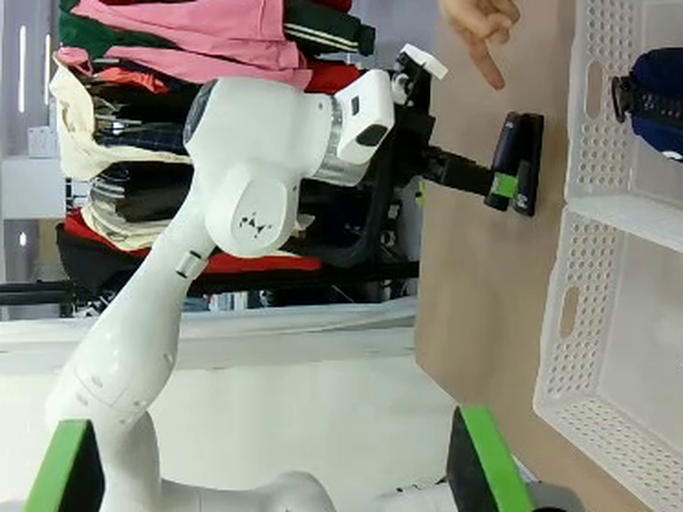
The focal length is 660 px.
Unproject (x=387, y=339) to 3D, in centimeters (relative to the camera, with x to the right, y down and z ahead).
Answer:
(15.9, 28.4, 226.0)

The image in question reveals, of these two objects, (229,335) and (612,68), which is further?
(229,335)

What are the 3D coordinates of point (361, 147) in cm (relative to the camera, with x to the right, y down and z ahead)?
(2.0, -10.2, 61.8)

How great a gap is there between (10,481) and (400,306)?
1.525 metres

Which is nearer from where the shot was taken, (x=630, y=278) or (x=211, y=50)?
(x=630, y=278)

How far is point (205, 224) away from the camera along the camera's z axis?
0.633 metres

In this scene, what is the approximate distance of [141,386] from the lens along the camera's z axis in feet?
2.089

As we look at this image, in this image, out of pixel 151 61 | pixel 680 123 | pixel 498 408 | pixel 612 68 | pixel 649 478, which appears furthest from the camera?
pixel 151 61

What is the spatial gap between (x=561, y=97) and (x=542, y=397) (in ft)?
1.058

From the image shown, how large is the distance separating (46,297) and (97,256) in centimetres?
22.8

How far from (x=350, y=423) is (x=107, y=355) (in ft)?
5.222

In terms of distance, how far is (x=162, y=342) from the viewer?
2.123ft

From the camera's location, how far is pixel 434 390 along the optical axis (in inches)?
87.07

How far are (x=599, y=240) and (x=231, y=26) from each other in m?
1.324

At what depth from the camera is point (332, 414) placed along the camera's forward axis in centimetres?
209.6

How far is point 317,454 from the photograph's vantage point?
212.0cm

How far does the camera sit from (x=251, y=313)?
242.6 cm

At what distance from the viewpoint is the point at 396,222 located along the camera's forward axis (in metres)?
3.256

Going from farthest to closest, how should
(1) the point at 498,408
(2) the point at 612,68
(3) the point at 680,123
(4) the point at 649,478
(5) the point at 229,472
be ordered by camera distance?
(5) the point at 229,472, (1) the point at 498,408, (2) the point at 612,68, (4) the point at 649,478, (3) the point at 680,123

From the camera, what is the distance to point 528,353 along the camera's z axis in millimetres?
783

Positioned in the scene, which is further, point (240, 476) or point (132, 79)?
point (240, 476)

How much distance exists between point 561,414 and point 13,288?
1878 millimetres

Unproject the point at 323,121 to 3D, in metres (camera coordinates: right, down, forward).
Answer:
(-0.016, -0.126, 0.617)
